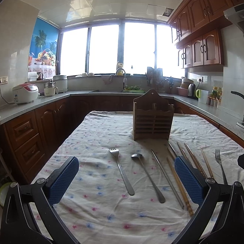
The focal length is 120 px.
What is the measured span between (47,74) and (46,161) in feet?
5.267

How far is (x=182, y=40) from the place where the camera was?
4.011ft

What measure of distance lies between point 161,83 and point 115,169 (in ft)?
5.592

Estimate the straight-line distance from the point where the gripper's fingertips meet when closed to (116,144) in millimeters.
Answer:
265

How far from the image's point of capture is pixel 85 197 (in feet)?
0.616

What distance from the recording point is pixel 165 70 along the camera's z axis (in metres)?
1.941

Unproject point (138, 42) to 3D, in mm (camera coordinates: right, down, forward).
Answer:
(310, -1509, 1822)

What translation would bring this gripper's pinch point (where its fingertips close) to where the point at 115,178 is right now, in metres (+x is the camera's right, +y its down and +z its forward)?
(-0.021, 0.094, 0.115)

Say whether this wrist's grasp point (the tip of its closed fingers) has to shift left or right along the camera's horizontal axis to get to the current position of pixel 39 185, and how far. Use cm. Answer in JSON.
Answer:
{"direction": "left", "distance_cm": 6.1}

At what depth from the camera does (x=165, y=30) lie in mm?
1662

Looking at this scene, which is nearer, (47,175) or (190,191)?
(190,191)

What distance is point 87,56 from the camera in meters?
1.948

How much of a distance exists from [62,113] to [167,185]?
1438 millimetres

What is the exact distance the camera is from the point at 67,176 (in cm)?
8.2

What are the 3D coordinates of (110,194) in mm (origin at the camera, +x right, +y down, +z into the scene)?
(-24, 147, 202)

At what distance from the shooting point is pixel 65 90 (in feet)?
5.707

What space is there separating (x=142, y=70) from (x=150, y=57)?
316 millimetres

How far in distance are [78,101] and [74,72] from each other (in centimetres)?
100.7

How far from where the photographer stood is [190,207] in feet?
0.491

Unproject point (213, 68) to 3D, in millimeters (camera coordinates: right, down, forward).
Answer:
(1081, -646, 946)

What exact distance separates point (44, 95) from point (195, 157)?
168.0 cm

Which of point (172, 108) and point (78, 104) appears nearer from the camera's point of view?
point (172, 108)

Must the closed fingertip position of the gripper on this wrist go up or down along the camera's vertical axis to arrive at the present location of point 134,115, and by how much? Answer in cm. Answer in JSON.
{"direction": "up", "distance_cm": 6.1}

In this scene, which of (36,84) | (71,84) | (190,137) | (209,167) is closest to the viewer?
(209,167)

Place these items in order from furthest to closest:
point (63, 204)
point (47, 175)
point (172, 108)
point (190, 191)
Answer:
1. point (172, 108)
2. point (47, 175)
3. point (63, 204)
4. point (190, 191)

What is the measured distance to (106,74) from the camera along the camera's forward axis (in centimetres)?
203.8

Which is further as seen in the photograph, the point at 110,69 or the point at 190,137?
the point at 110,69
